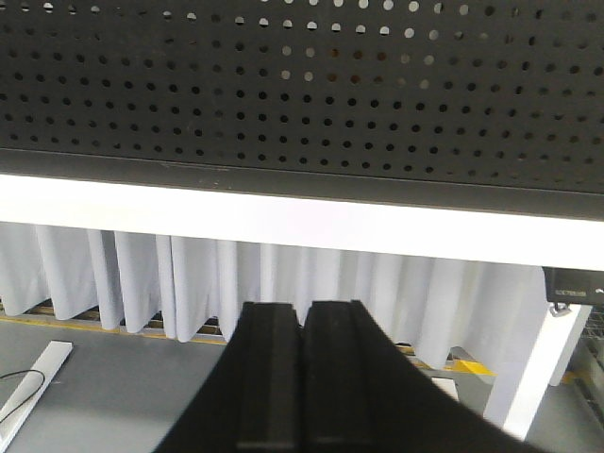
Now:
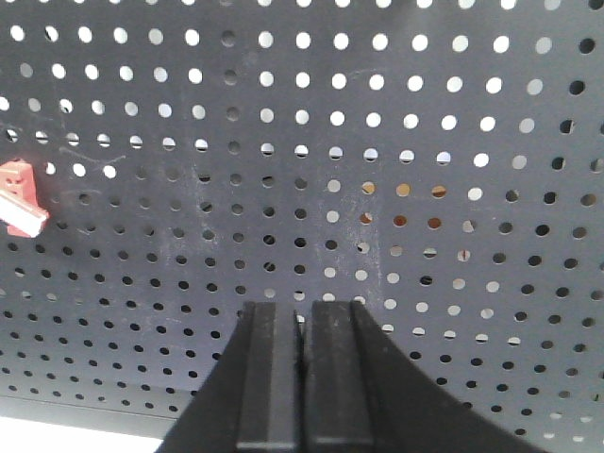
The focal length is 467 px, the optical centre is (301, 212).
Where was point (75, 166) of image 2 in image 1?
out of view
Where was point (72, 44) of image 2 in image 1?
out of view
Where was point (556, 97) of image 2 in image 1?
out of view
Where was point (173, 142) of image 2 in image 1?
out of view
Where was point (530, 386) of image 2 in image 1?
[441, 106]
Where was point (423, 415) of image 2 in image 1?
on the gripper
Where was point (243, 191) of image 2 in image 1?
out of view
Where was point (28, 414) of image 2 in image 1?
[26, 165]
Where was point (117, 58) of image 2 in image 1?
out of view
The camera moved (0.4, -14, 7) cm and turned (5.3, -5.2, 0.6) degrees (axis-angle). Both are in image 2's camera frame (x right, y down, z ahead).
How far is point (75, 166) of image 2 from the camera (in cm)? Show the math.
Match in image 1: out of view, so can't triangulate
Estimated depth ≈ 23.6 cm
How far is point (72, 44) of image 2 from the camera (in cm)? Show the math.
Match in image 1: out of view, so can't triangulate
Estimated depth ≈ 21.2 cm
